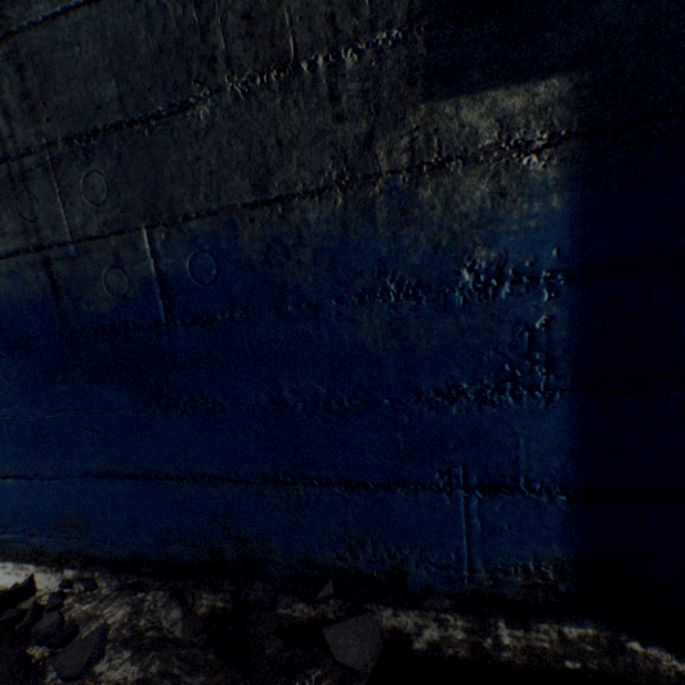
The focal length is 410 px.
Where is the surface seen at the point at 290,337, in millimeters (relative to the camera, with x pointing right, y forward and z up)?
(-179, 1381, 12)

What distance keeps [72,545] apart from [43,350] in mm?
963

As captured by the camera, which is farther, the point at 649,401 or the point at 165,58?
the point at 165,58

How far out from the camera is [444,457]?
1.34 metres

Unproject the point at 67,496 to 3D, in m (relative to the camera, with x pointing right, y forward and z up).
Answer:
(-1.27, 1.79, -0.71)

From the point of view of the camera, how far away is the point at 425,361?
129cm

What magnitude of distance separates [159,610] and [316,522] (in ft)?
2.57

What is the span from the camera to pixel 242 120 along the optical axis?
4.20 feet

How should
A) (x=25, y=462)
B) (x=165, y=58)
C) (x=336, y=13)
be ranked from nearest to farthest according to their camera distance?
(x=336, y=13) → (x=165, y=58) → (x=25, y=462)

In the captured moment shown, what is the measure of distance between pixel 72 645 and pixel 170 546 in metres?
0.48

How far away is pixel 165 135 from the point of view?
134 cm

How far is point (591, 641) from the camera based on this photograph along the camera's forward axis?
1301 mm

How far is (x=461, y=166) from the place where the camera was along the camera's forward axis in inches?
46.0

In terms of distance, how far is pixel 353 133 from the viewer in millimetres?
1215

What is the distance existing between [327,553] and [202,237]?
123 cm

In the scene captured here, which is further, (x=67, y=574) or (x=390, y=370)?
(x=67, y=574)

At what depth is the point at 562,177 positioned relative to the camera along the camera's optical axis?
44.2 inches

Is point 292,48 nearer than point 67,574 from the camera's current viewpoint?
Yes

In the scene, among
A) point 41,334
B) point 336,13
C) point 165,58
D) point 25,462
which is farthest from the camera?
point 25,462

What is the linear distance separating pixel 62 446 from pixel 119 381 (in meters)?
0.49

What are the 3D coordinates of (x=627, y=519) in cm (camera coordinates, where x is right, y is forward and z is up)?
(84, 125, -53)

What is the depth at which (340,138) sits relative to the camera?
1.23 m

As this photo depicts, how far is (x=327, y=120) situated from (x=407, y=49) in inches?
10.3
